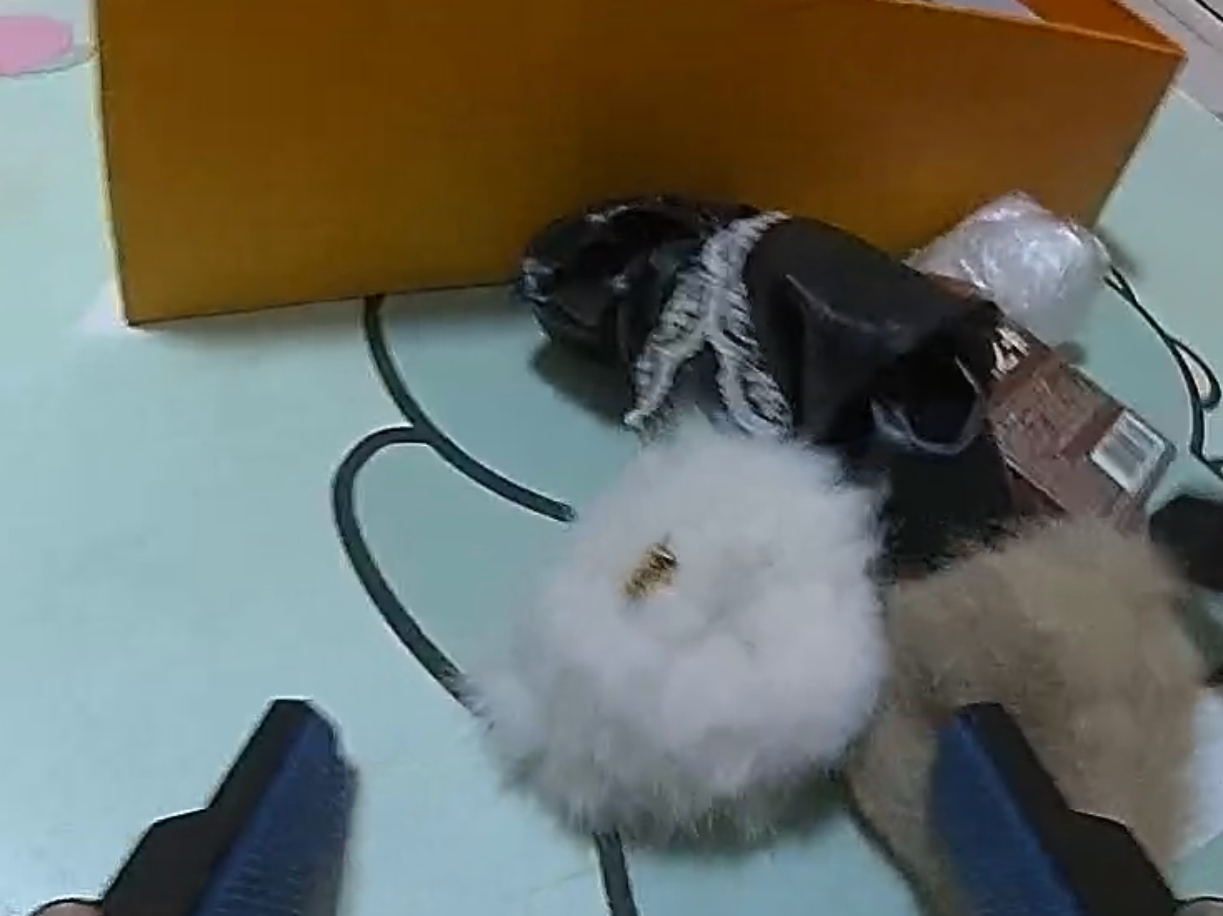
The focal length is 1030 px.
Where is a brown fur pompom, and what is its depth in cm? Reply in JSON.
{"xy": [1053, 623], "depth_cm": 11.6}
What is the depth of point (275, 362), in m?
0.17
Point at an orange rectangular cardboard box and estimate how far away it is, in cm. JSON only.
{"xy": [535, 22], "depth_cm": 15.8}
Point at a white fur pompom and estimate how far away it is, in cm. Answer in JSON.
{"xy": [693, 668], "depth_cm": 11.6}
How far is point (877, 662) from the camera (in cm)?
12.2
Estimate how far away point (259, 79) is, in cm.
14.8
